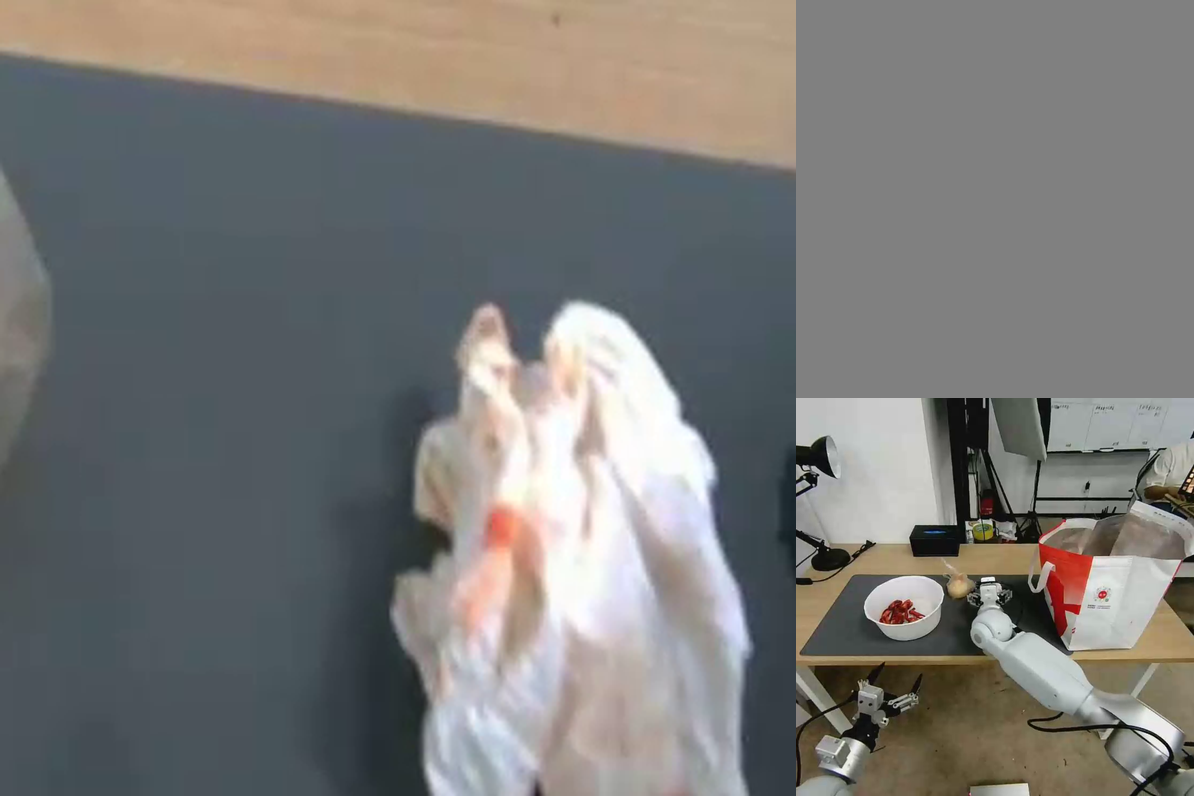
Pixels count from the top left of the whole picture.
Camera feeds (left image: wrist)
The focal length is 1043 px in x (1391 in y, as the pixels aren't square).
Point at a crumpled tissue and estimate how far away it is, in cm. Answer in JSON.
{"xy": [587, 619], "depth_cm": 12.0}
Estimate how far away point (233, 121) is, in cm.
22.5
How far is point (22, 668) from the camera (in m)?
0.145
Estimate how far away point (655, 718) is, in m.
0.120
